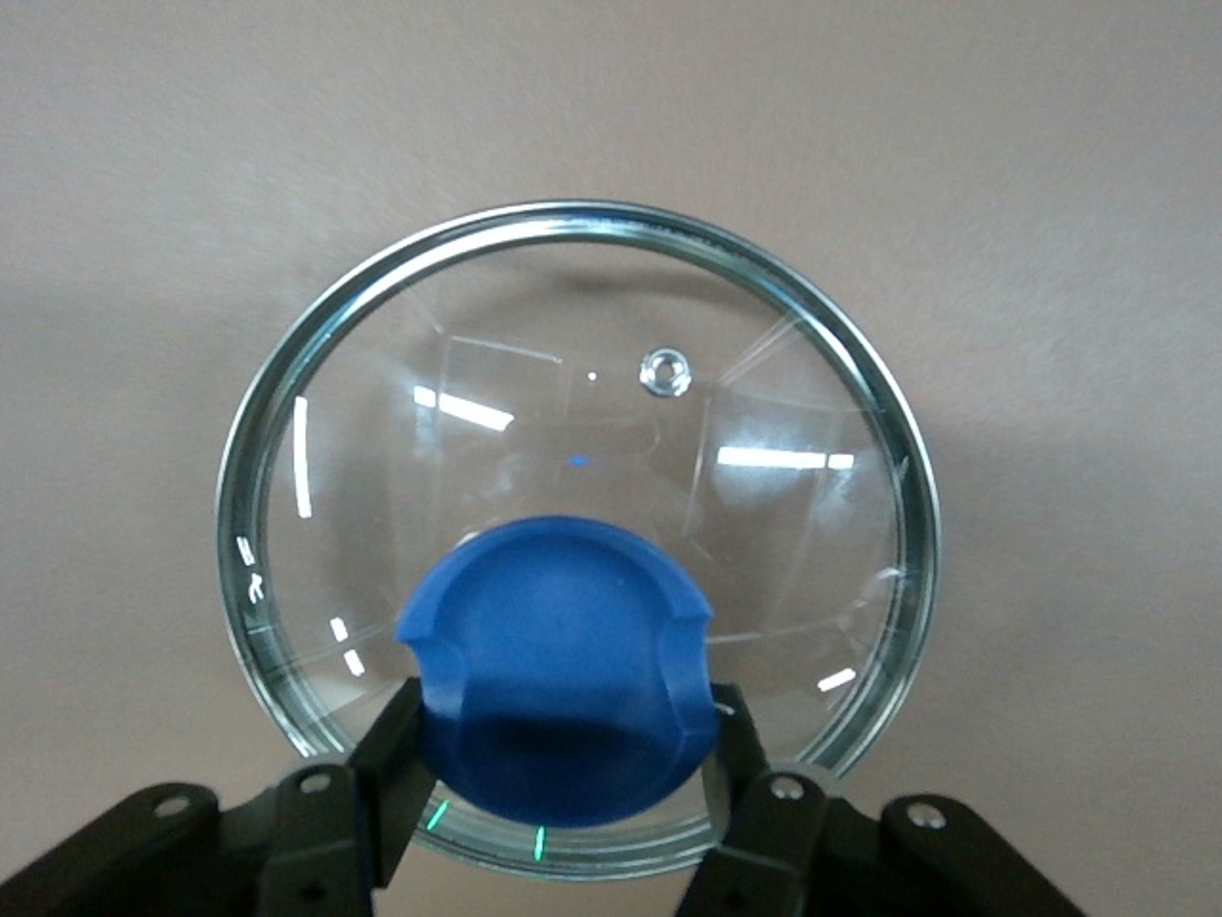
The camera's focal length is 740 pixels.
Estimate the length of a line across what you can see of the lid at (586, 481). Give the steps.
Physical size ≈ 16.5 cm
Endpoints: (223, 470), (935, 493)
Apparent size = √((935 − 223)² + (493 − 470)²) = 712 px
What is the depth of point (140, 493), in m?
0.224
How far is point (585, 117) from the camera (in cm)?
21.2
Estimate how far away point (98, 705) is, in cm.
23.4
